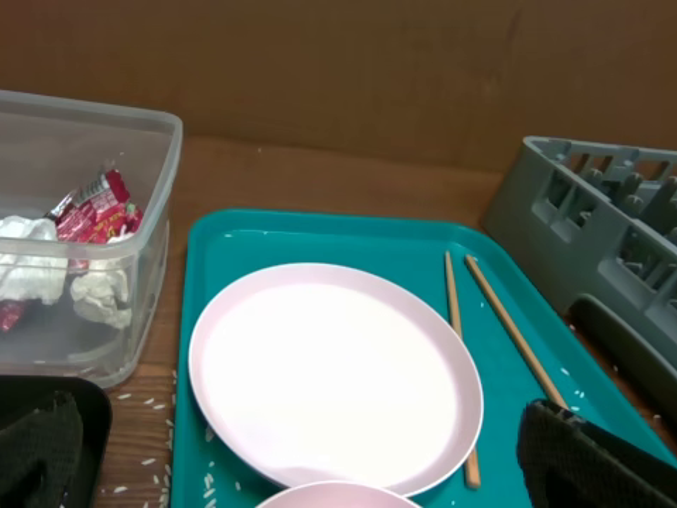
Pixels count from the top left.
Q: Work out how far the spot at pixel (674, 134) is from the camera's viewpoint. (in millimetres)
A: 701 mm
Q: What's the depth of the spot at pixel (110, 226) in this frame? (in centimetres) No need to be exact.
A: 34 cm
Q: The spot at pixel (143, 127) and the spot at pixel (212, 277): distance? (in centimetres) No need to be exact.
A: 13 cm
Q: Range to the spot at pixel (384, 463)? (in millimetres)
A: 260 mm
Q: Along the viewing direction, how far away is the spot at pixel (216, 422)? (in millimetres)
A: 242 mm
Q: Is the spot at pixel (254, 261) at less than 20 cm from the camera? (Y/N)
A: N
